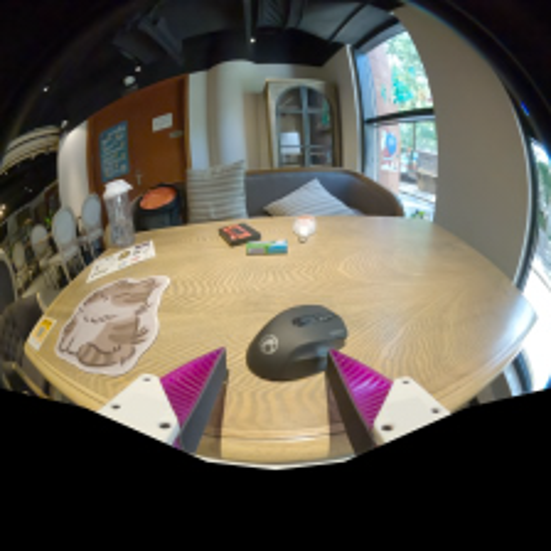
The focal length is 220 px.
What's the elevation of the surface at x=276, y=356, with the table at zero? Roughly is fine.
3 centimetres.
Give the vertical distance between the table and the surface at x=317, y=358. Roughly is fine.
2 centimetres.
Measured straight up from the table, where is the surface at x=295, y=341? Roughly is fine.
4 centimetres.
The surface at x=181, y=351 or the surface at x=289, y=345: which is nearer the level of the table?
The surface at x=181, y=351.
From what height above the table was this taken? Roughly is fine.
19 centimetres.
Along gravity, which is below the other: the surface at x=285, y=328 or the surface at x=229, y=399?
The surface at x=229, y=399.
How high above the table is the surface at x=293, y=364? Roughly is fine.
2 centimetres.
